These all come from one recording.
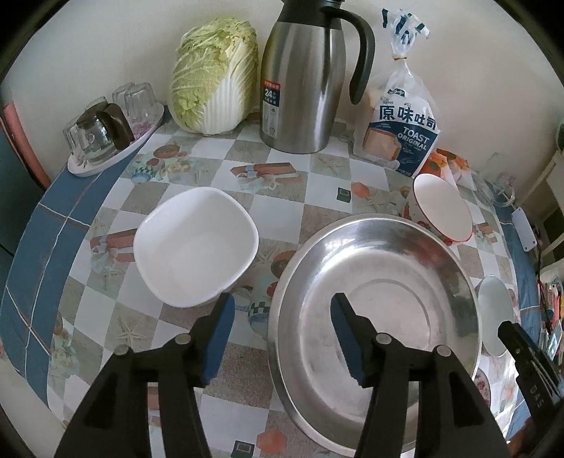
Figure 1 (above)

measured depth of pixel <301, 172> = 0.31 metres.
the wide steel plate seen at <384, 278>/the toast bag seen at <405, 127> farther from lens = The toast bag.
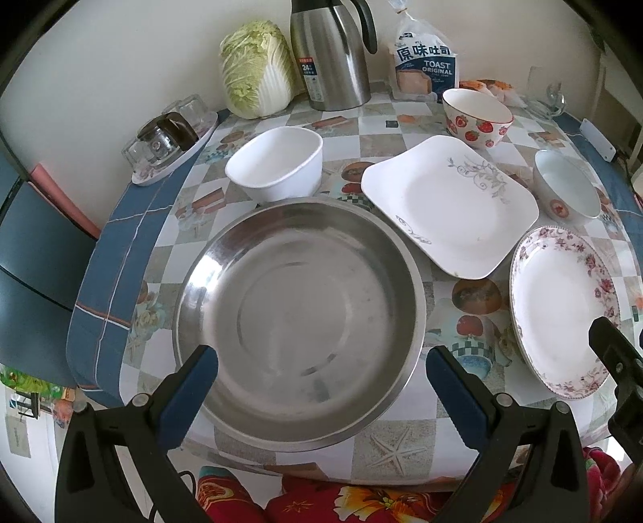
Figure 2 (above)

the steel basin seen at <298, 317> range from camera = 0.23 metres.
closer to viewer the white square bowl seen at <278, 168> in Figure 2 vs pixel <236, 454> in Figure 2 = Pixel <236, 454> in Figure 2.
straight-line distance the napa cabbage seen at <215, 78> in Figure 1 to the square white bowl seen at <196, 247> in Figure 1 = 0.23 metres.
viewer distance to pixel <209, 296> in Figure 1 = 0.15 metres.
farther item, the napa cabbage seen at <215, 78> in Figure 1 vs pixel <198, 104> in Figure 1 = Pixel <198, 104> in Figure 1.
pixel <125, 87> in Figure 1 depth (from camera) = 0.31 metres.
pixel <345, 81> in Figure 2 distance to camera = 0.33 metres.
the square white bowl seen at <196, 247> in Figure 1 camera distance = 0.24 metres.
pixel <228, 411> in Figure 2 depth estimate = 0.18 metres.
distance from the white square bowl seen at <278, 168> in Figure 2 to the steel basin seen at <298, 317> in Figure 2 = 0.21 metres.
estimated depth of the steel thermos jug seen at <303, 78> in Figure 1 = 0.23 metres.
